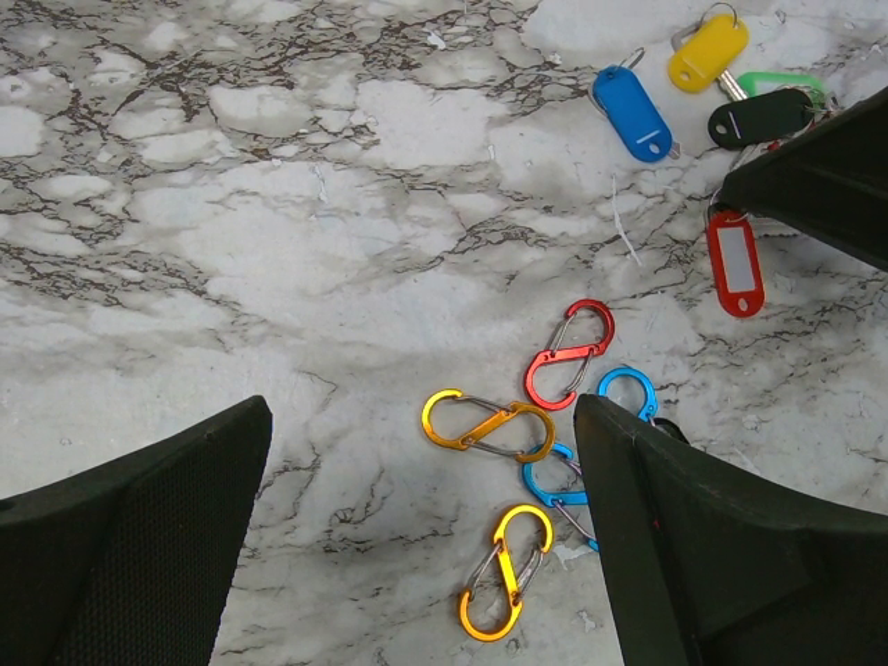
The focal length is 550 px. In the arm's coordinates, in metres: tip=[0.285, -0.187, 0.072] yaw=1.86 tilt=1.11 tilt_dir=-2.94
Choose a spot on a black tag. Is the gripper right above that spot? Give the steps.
Black tag: at (763, 118)
Where the gripper would land: (402, 423)
Offset right in the picture ≈ 0.168 m
Offset up in the picture ≈ 0.141 m
Picture right, in the arm's axes = (cos(yaw), sin(yaw)) = (cos(1.86), sin(1.86)) = (-0.285, 0.958)
Picture up, in the arm's axes = (-sin(yaw), cos(yaw)) = (-0.958, -0.285)
Move = offset right × picture right + offset up × picture up = 0.168 × (-0.285, 0.958) + 0.141 × (-0.958, -0.285) = (-0.183, 0.121) m
Target = tip + move = (0.285, -0.187) + (-0.183, 0.121) = (0.102, -0.066) m
Distance to move = √((-0.183)² + 0.121²) = 0.219 m
Lined up (within 0.02 m)? 0.219 ≥ 0.02, so no
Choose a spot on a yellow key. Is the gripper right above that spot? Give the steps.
Yellow key: at (708, 54)
Where the gripper would land: (402, 423)
Offset right in the picture ≈ 0.144 m
Offset up in the picture ≈ 0.174 m
Picture right, in the arm's axes = (cos(yaw), sin(yaw)) = (cos(1.86), sin(1.86)) = (-0.285, 0.958)
Picture up, in the arm's axes = (-sin(yaw), cos(yaw)) = (-0.958, -0.285)
Move = offset right × picture right + offset up × picture up = 0.144 × (-0.285, 0.958) + 0.174 × (-0.958, -0.285) = (-0.208, 0.088) m
Target = tip + move = (0.285, -0.187) + (-0.208, 0.088) = (0.077, -0.099) m
Distance to move = √((-0.208)² + 0.088²) = 0.226 m
Lined up (within 0.02 m)? 0.226 ≥ 0.02, so no
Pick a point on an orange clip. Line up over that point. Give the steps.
Orange clip: at (516, 586)
Where the gripper would land: (402, 423)
Offset right in the picture ≈ 0.043 m
Offset up in the picture ≈ -0.060 m
Picture right, in the arm's axes = (cos(yaw), sin(yaw)) = (cos(1.86), sin(1.86)) = (-0.285, 0.958)
Picture up, in the arm's axes = (-sin(yaw), cos(yaw)) = (-0.958, -0.285)
Move = offset right × picture right + offset up × picture up = 0.043 × (-0.285, 0.958) + (-0.060) × (-0.958, -0.285) = (0.045, 0.058) m
Target = tip + move = (0.285, -0.187) + (0.045, 0.058) = (0.330, -0.129) m
Distance to move = √(0.045² + 0.058²) = 0.073 m
Lined up before moving (within 0.02 m)? 0.073 ≥ 0.02, so no
